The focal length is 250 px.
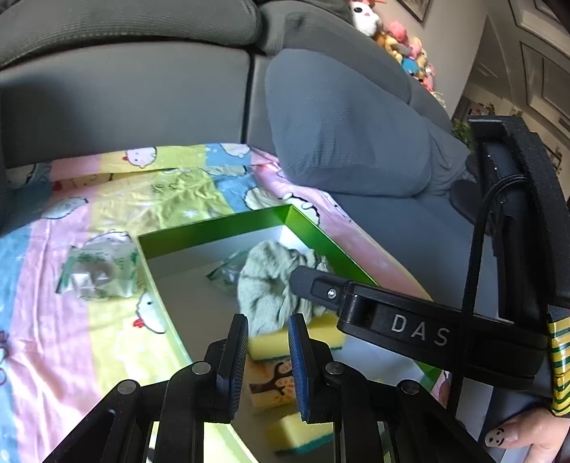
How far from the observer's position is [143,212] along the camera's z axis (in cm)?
35.2

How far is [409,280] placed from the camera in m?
0.403

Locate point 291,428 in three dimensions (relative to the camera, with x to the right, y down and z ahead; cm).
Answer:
(0.7, 12.5, 12.3)

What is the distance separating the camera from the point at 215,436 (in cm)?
14.7

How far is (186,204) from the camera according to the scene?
40.0cm

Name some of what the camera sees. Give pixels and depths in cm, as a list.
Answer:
- packet [98,275]: 19.2 cm

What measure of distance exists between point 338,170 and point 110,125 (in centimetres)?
52.1

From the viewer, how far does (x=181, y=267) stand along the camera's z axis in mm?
267

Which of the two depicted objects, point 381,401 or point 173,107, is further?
point 173,107

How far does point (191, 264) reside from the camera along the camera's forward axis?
10.81 inches

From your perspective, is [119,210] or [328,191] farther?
[328,191]

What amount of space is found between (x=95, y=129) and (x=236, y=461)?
607 millimetres

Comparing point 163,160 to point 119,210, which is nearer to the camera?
point 119,210

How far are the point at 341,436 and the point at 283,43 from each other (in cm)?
71.2

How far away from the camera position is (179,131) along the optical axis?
510 mm

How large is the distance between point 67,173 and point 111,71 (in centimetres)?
24.0

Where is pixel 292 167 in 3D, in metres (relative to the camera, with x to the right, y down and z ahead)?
(0.018, -0.141, 0.535)

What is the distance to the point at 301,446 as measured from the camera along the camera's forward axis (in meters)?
0.113
